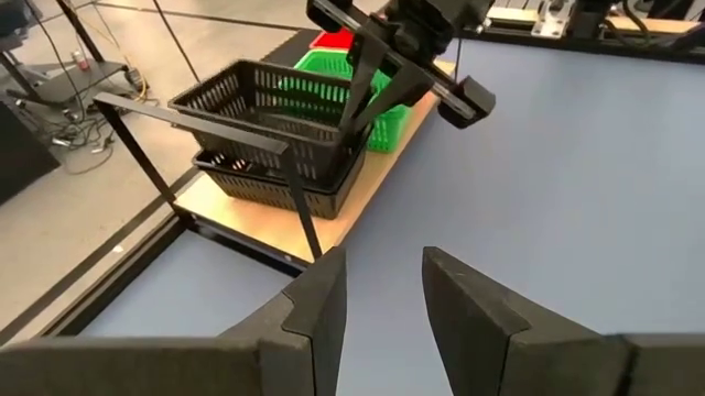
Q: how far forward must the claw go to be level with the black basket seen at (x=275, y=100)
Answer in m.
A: 0.351 m
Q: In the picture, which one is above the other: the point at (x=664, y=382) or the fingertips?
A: The fingertips
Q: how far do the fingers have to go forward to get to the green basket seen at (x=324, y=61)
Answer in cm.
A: 42.8 cm
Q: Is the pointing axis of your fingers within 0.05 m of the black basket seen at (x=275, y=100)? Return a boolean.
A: False
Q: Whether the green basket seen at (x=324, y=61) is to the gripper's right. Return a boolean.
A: False
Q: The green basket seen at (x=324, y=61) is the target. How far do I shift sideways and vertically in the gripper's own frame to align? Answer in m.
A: 0.054 m left / 0.070 m up
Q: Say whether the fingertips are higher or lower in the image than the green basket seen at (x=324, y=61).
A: Lower
